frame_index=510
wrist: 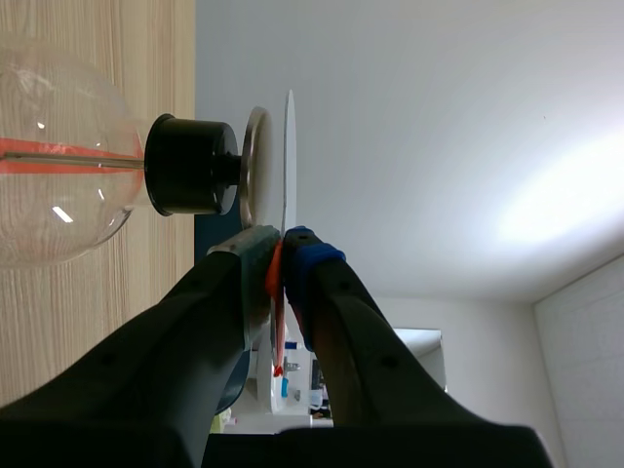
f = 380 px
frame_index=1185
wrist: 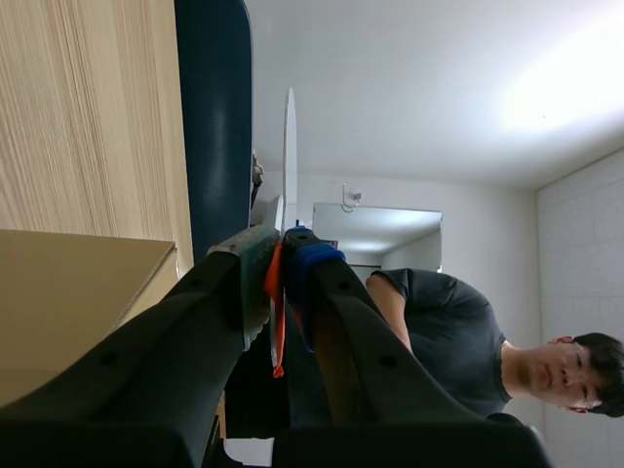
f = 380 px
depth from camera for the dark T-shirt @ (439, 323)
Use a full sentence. From the lens, the dark T-shirt @ (439, 323) is about 92.0 cm away.
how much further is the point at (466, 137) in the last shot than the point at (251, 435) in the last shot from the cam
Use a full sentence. Behind the point at (251, 435) in the last shot, at a greater camera distance, sits the point at (466, 137) in the last shot, by 97.4 cm.
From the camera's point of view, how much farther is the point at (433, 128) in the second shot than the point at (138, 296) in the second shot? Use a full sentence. Along the depth axis, the point at (433, 128) in the second shot lies beyond the point at (138, 296) in the second shot by 171.1 cm.
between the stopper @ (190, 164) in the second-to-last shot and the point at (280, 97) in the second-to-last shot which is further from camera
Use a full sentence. Comparing how far the stopper @ (190, 164) in the second-to-last shot and the point at (280, 97) in the second-to-last shot are from the camera, the farther is the point at (280, 97) in the second-to-last shot.
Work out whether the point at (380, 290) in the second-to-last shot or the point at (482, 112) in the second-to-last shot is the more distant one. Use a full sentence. Ranking the point at (380, 290) in the second-to-last shot and the point at (482, 112) in the second-to-last shot by depth, the farther comes out as the point at (380, 290) in the second-to-last shot.
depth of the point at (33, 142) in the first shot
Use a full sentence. The photo places the point at (33, 142) in the first shot at a depth of 12.1 cm.
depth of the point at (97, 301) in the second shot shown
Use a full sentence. The camera sees the point at (97, 301) in the second shot shown at a depth of 16.3 cm.
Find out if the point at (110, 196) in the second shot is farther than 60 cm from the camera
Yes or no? No.
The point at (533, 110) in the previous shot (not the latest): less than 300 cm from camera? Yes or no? Yes.
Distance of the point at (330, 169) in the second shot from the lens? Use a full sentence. Along the camera's viewing axis, the point at (330, 169) in the second shot is 249.3 cm out.
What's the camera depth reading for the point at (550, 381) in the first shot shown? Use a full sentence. Looking through the camera, the point at (550, 381) in the first shot shown is about 232.9 cm away.
